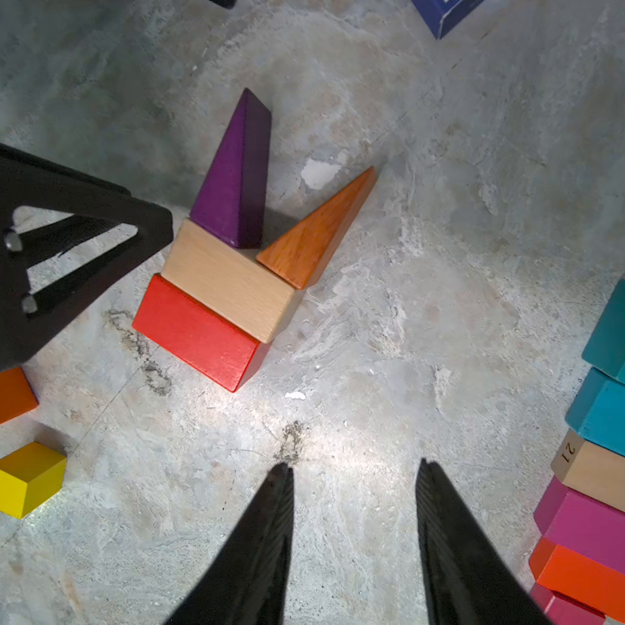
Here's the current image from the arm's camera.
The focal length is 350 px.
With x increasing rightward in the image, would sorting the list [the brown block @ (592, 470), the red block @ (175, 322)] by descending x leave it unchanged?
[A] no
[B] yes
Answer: B
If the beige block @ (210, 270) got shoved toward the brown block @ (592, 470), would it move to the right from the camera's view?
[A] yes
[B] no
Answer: A
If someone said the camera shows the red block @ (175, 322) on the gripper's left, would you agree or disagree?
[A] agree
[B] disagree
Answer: A
